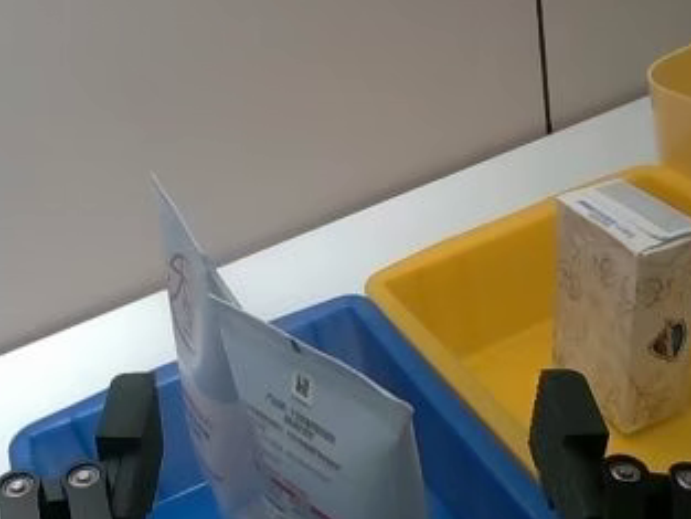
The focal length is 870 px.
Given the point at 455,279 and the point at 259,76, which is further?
the point at 259,76

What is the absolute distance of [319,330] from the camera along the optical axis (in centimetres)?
38.2

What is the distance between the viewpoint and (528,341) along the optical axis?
46.8cm

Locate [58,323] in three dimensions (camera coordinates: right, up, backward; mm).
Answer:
(-180, -40, -538)

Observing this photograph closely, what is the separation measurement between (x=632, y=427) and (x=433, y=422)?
12.4 cm

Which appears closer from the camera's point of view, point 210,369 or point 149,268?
point 210,369

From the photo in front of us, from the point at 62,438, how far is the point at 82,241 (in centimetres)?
17.1

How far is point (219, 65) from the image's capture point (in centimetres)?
51.7

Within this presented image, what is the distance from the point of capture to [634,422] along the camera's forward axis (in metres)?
0.397

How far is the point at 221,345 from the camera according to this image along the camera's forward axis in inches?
10.29

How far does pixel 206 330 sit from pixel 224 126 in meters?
0.292

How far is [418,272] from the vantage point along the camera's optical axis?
0.427 metres

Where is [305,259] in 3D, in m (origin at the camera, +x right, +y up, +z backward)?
(-0.027, 0.000, -0.575)

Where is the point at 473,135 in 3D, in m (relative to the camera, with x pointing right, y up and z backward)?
(0.096, 0.093, -0.665)

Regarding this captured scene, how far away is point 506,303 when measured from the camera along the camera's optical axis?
0.460 meters

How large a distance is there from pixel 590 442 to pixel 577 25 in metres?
0.561

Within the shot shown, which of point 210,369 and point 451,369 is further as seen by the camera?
point 451,369

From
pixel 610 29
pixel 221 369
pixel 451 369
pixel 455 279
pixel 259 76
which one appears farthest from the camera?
pixel 610 29

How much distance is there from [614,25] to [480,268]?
334mm

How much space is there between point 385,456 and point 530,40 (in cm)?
50.8

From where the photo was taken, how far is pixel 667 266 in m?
0.337

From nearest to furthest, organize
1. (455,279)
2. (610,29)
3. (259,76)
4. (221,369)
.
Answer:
(221,369) → (455,279) → (259,76) → (610,29)

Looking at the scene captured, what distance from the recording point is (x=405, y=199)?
628mm
